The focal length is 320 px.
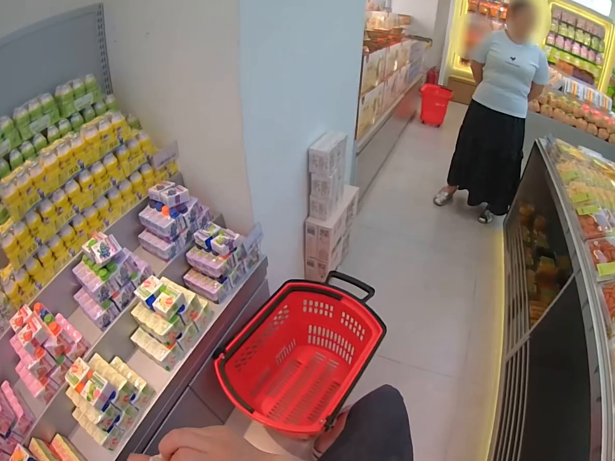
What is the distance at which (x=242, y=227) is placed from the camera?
37.79 inches

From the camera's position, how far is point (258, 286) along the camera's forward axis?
1014 mm

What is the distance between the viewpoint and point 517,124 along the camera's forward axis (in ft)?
5.10

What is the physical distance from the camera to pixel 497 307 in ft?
4.69

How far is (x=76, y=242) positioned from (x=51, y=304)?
210 mm

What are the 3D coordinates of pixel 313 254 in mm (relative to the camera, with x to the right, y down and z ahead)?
(28, 105, 1428)

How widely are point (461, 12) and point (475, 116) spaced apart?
4.19m

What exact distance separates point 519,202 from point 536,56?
3.193ft

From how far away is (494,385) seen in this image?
3.578 feet

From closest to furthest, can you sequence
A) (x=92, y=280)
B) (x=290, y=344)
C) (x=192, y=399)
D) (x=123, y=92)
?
(x=92, y=280) < (x=192, y=399) < (x=123, y=92) < (x=290, y=344)

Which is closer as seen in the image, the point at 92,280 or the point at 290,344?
the point at 92,280

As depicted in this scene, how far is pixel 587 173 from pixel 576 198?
0.926 ft

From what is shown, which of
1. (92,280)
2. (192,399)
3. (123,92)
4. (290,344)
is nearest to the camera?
(92,280)

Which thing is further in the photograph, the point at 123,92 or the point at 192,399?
the point at 123,92

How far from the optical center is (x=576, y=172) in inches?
41.68

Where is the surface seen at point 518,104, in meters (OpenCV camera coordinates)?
(1.232, -0.752, 1.490)

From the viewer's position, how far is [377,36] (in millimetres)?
1715

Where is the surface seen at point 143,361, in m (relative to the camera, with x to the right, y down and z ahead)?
(-0.451, 0.351, 0.731)

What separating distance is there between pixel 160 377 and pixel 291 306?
0.51m

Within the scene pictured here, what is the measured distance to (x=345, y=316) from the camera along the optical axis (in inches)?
41.37

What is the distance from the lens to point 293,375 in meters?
1.14

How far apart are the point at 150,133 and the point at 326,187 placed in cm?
68.3
